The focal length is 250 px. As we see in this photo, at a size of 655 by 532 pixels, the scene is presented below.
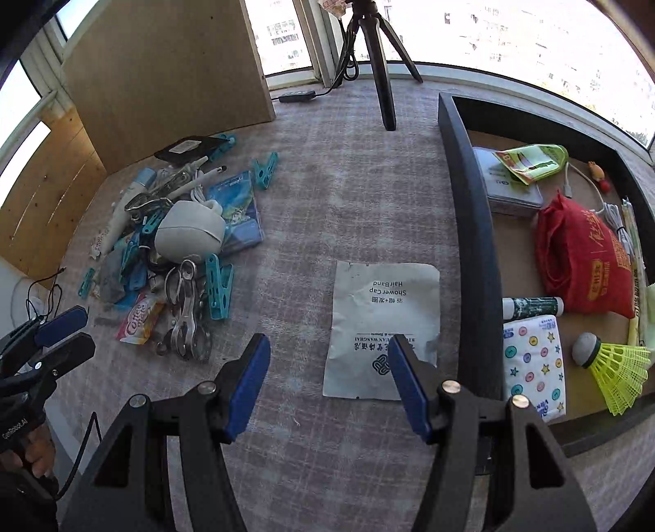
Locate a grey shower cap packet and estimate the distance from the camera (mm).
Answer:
(380,319), 164 mm

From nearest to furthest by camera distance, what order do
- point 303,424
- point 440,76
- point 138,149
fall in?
point 303,424
point 440,76
point 138,149

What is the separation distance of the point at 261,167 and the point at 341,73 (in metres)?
0.182

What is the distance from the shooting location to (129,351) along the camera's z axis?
20.6 cm

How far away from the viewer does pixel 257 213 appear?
24.0 cm

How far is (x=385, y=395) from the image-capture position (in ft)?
0.493

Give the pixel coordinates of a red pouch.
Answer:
(581, 266)

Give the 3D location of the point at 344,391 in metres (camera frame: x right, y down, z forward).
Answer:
(0.011, 0.080, 0.157)

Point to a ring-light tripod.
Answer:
(382, 82)

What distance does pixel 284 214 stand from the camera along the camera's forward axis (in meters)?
0.236

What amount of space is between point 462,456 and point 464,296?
136mm

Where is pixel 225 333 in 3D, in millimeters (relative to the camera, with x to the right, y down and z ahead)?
(-86, 51, 194)

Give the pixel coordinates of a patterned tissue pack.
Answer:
[532,364]

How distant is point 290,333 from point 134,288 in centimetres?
20.6

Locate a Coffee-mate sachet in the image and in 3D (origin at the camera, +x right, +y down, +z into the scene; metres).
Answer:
[138,321], at (-0.191, 0.050, 0.199)

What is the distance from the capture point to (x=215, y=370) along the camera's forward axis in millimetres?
182

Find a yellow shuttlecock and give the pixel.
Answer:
[614,368]

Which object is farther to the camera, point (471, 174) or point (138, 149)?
point (138, 149)

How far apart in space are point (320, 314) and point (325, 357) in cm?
3.2

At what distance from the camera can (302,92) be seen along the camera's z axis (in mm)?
333

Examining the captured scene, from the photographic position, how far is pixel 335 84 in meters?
0.332

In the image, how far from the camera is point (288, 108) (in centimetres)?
34.2

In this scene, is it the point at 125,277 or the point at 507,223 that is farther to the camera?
the point at 125,277
